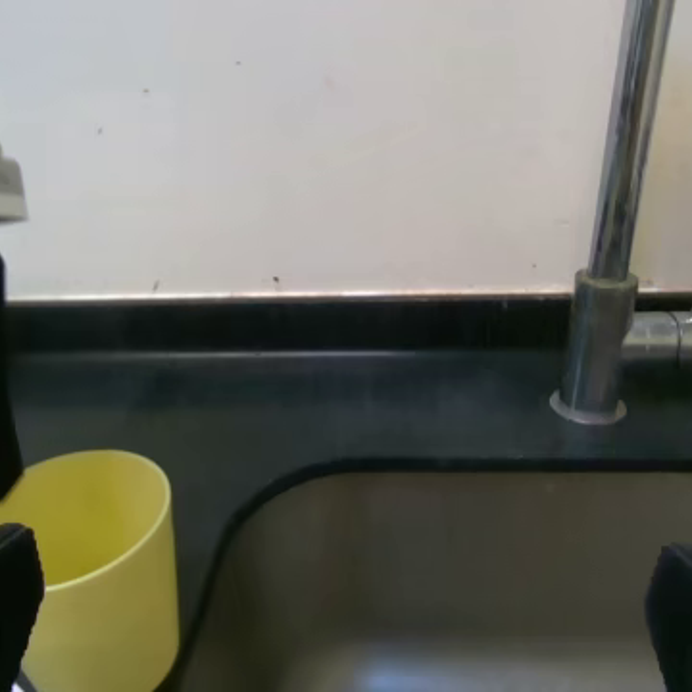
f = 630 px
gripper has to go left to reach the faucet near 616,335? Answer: no
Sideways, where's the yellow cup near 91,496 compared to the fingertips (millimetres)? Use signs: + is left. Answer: +112
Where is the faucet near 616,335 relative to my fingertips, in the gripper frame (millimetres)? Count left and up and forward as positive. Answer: [-157, -99, +273]
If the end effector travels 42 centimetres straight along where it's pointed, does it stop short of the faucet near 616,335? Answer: no
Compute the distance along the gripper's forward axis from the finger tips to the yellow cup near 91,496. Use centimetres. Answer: 12.9
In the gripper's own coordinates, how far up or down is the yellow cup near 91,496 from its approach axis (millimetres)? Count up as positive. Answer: -105
